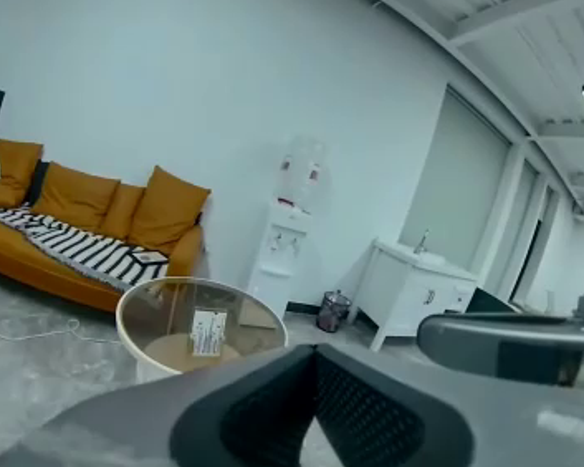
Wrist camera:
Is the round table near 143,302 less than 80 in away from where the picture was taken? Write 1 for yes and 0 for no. 1
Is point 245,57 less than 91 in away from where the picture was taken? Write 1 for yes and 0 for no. 1
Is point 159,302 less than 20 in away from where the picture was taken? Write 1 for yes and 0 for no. 0
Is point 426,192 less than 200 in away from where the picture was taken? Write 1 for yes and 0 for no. 1
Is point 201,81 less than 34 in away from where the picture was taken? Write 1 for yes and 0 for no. 0
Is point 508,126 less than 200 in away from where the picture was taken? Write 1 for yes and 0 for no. 1
